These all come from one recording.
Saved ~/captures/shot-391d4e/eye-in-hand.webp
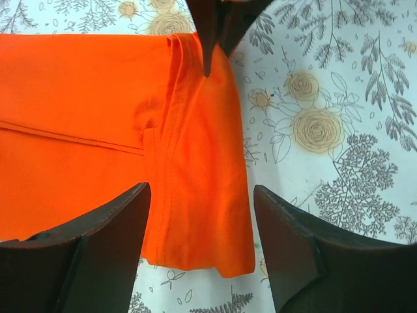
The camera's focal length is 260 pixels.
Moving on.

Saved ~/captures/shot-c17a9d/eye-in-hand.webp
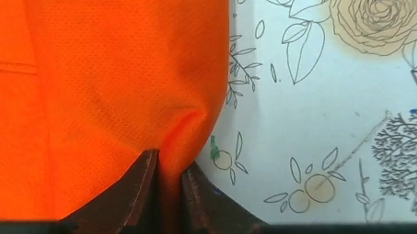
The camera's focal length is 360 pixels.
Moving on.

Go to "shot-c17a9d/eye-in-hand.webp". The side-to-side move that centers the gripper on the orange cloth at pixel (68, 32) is 0.036 m left.
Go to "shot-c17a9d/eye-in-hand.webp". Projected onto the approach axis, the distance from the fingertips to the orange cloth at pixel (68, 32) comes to 0.027 m.
